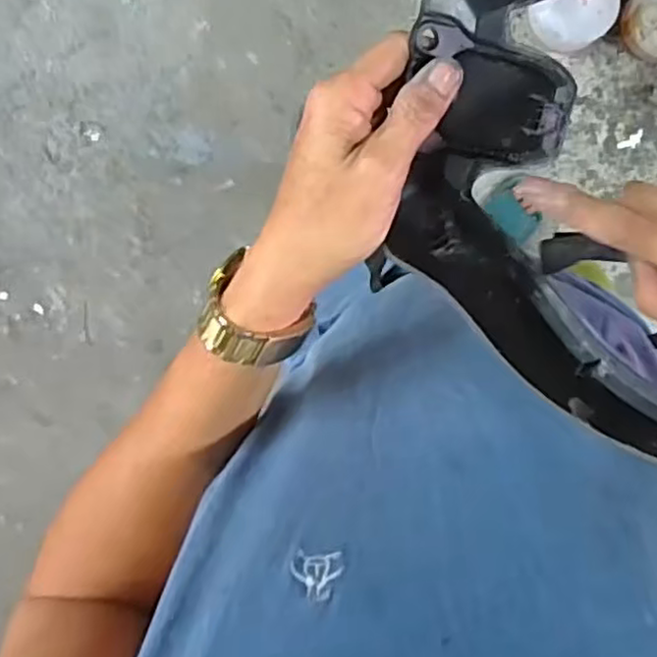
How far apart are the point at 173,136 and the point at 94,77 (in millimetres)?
196

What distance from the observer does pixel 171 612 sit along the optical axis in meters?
0.287

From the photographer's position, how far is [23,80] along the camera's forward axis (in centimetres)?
139.8

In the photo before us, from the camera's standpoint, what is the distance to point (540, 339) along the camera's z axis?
0.303 metres

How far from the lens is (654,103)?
1206 mm

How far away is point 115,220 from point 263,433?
3.908 ft

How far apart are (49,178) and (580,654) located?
56.86 inches

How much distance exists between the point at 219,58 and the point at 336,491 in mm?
1217

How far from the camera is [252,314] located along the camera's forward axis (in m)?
0.318

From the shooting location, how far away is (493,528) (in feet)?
0.948

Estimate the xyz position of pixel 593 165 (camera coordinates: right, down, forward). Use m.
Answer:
(0.535, -0.327, 1.265)

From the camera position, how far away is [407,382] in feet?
1.208

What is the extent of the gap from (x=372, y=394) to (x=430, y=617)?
0.127 metres

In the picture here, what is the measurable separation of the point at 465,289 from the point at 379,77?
103mm

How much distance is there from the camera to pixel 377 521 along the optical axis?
0.293 m

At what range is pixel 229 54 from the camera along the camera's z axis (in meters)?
1.331

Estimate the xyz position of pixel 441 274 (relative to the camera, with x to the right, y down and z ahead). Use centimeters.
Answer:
(5.2, -2.7, 30.3)

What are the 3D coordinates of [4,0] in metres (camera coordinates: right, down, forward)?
(-0.644, -0.669, 1.360)
